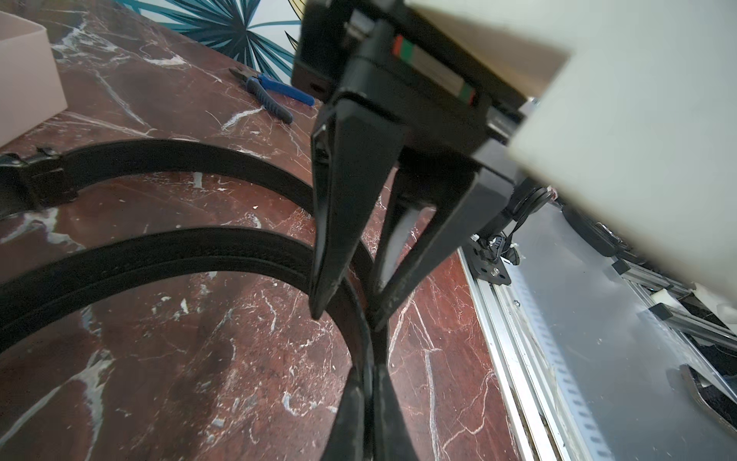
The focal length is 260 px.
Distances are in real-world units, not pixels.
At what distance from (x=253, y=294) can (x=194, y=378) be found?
0.070m

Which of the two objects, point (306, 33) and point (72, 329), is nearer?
point (306, 33)

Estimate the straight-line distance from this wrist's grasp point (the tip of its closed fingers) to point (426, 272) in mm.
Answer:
44

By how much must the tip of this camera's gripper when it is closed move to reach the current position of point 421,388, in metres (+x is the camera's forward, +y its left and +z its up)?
(0.142, -0.049, -0.086)

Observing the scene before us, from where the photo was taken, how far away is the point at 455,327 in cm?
30.5

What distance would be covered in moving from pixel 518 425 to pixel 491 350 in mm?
69

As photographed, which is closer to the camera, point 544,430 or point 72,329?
point 72,329

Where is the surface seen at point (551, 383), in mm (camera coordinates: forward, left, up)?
(306, -217, -172)

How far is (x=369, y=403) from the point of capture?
0.262 ft

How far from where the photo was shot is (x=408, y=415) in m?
0.217

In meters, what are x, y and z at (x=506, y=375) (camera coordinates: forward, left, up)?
(0.292, -0.156, -0.154)

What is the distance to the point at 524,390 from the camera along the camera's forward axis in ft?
0.935

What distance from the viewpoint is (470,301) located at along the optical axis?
34.8 cm

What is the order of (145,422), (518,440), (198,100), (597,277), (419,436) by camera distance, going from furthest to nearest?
1. (597,277)
2. (198,100)
3. (518,440)
4. (419,436)
5. (145,422)

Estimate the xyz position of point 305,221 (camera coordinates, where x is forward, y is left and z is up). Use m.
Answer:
(0.314, 0.076, 0.008)

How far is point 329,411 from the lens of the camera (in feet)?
0.638

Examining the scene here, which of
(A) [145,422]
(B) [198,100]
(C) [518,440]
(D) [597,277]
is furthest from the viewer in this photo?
(D) [597,277]

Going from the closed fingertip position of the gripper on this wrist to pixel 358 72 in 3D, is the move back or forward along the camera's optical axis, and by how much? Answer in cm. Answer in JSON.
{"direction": "back", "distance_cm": 2.1}

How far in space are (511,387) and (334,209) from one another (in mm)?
309

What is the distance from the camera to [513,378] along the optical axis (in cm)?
29.0

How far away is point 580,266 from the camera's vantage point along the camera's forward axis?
0.570 m

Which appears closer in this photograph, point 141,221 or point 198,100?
point 141,221

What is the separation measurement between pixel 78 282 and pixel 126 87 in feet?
1.033

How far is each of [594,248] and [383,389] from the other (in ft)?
2.779

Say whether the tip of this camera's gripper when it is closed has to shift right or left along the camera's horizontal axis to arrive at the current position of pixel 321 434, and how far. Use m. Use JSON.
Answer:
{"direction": "left", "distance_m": 0.033}

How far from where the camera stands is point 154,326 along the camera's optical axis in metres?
0.183

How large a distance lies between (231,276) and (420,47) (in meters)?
0.224
